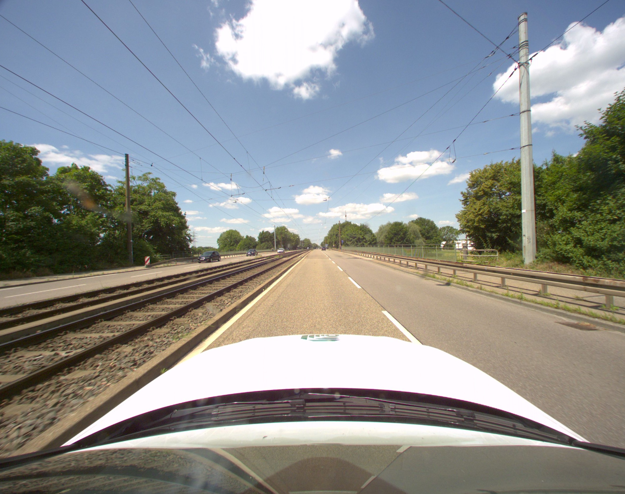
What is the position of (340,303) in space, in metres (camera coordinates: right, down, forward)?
(0.63, 1.50, 6.12)

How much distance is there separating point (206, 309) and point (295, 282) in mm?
4837

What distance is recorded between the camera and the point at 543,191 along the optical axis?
1162cm

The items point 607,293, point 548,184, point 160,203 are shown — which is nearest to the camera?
point 607,293

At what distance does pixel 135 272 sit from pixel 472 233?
2700 cm

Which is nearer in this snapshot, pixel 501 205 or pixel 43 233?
pixel 501 205

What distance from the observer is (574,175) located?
33.2 ft

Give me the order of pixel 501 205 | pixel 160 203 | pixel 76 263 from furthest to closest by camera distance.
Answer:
pixel 160 203
pixel 76 263
pixel 501 205

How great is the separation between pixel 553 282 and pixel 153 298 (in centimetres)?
1103

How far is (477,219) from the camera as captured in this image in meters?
16.5

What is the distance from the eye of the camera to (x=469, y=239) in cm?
1901

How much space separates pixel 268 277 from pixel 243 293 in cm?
381

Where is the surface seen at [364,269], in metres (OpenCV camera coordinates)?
(3.11, 1.53, 15.40)

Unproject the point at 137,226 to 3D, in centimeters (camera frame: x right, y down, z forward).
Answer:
(-2368, -253, 3080)

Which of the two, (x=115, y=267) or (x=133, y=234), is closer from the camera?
(x=115, y=267)

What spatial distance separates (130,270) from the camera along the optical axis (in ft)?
69.1

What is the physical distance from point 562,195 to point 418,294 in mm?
8731

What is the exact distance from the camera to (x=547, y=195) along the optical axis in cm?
1138

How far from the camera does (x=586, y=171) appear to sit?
9.57m

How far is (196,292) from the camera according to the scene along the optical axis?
7.97m

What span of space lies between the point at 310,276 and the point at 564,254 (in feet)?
35.1

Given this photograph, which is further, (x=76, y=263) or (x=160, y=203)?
(x=160, y=203)

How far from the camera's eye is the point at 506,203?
15.1 meters
